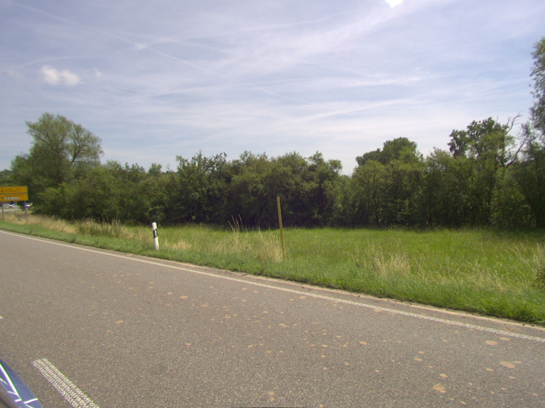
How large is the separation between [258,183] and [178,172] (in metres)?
9.62

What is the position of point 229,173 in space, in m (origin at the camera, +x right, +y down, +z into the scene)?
(-3.90, -2.73, 30.96)

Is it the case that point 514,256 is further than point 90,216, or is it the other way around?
point 90,216

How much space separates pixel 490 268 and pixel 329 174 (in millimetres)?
18101

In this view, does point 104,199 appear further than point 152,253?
Yes

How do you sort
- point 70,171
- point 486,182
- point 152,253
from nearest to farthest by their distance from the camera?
point 152,253, point 486,182, point 70,171

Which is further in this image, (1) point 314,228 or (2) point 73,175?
(2) point 73,175

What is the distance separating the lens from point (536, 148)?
791 inches

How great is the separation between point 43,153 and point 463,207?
59431 millimetres

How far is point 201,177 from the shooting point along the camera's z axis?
1241 inches

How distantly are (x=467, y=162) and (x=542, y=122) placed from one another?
446cm

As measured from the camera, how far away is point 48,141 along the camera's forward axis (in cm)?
5167

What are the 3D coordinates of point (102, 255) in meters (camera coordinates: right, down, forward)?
(-5.25, 1.56, 10.51)

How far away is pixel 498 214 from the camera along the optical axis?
21156 mm

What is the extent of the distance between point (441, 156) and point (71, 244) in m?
21.4

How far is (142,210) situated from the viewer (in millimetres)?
33709

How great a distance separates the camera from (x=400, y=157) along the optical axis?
1056 inches

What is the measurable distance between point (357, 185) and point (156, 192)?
2029 centimetres

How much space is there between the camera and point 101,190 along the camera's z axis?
124ft

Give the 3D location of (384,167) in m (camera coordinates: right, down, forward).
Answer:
(8.87, -2.84, 26.93)

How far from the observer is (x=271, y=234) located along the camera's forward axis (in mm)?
23471

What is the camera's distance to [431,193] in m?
22.9

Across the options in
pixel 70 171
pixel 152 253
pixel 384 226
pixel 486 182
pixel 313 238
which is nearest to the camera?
pixel 152 253
